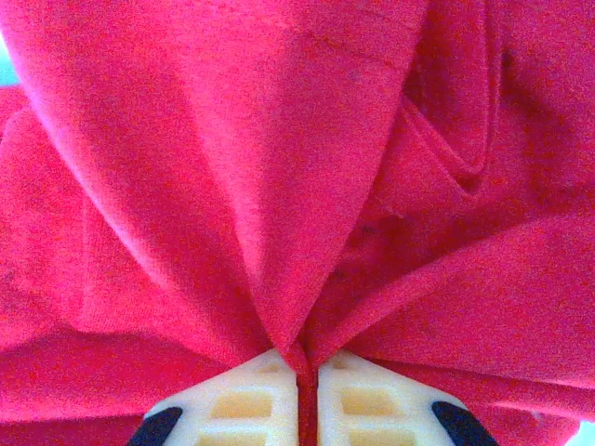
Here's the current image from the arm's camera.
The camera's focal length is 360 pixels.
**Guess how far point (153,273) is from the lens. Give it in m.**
0.095 meters

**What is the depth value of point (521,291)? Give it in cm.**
9.3 centimeters

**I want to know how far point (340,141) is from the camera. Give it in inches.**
3.4 inches

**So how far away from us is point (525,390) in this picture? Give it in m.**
0.092 meters

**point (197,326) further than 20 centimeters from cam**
No

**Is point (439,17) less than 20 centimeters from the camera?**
Yes

